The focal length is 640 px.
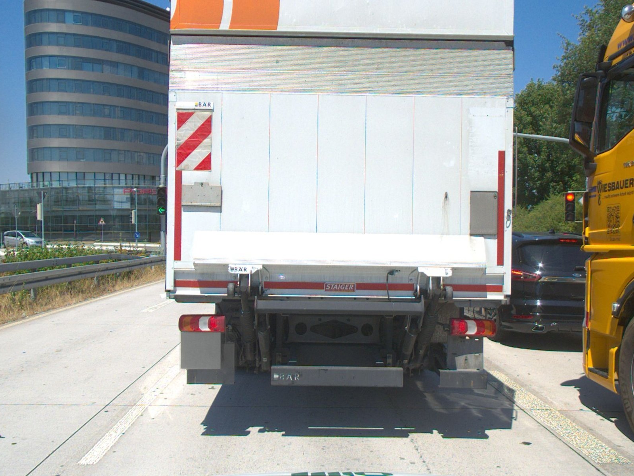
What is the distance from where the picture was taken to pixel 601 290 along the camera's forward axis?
5739mm

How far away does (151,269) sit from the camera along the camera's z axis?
23.6 metres

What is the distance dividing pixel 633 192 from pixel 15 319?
10.1 m

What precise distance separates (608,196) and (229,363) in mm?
3556

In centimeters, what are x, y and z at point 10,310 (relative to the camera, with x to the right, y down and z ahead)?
(-562, 127, 1166)

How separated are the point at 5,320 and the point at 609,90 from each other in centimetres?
997

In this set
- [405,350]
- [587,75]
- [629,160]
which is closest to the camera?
[405,350]

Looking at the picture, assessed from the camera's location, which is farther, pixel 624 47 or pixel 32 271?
pixel 32 271

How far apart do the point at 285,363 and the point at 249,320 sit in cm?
186

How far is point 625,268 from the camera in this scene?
5288 mm

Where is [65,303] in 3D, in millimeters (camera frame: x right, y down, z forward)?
(-5465, 1359, 13809)

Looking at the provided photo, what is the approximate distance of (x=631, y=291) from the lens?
524cm

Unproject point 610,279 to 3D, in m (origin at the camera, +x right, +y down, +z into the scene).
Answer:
(2.51, 0.34, 5.51)

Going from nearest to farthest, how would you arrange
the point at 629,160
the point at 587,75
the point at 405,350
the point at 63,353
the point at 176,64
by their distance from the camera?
1. the point at 176,64
2. the point at 405,350
3. the point at 629,160
4. the point at 587,75
5. the point at 63,353

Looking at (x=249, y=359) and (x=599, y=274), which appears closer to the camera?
(x=249, y=359)

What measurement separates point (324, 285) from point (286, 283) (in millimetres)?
278

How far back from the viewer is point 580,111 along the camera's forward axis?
18.8 feet

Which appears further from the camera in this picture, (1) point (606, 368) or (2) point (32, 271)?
(2) point (32, 271)

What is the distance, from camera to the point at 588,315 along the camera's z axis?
19.2ft

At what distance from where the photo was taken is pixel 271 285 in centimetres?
460

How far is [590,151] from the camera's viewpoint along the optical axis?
18.8 ft

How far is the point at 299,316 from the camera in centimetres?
502

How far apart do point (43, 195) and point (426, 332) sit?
47.5 m
